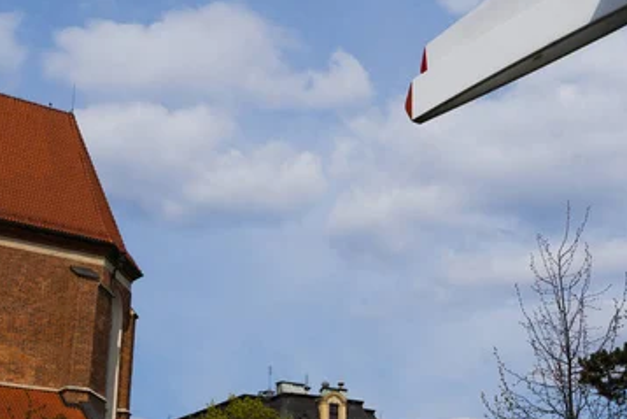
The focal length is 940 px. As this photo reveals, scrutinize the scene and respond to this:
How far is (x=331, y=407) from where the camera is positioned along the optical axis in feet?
188

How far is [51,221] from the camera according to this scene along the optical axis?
29949 mm

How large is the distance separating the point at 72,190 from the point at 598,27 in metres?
30.4

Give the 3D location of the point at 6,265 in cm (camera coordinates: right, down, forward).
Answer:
(-915, 168, 2866)

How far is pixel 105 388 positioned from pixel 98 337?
7.07ft

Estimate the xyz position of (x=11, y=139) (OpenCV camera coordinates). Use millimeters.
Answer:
(-10107, -2344, 32248)

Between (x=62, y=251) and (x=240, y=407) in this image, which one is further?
(x=240, y=407)

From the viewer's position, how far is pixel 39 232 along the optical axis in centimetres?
2928

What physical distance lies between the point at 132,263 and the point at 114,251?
5.43 ft

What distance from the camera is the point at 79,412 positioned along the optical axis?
90.9 ft

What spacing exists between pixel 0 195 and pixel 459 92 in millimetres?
28625

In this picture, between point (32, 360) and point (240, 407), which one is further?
point (240, 407)

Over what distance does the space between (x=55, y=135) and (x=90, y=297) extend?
24.0 ft

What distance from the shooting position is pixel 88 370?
2847cm

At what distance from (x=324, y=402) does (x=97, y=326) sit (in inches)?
1183

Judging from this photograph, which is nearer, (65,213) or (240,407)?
(65,213)

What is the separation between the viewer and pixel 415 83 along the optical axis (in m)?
3.26

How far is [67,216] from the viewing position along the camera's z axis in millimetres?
30652

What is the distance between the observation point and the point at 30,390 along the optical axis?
27.7m

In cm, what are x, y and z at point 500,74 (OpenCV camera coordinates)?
(60, -44, 302)

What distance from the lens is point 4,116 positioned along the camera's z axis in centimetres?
3288
